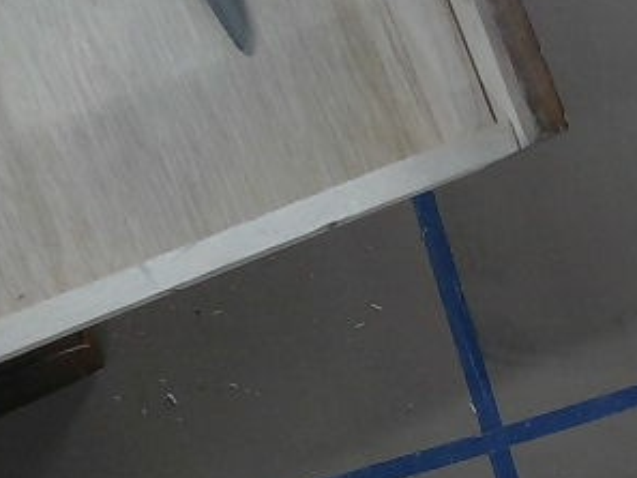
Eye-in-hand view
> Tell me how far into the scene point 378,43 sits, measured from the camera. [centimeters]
32.2 cm.
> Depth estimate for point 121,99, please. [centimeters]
32.3 cm.
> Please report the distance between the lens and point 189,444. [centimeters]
44.6 cm.
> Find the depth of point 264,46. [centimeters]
32.3 cm.
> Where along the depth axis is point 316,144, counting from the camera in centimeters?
32.1 cm.
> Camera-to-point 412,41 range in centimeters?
32.1 cm.
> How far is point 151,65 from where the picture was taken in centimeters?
32.3 cm.
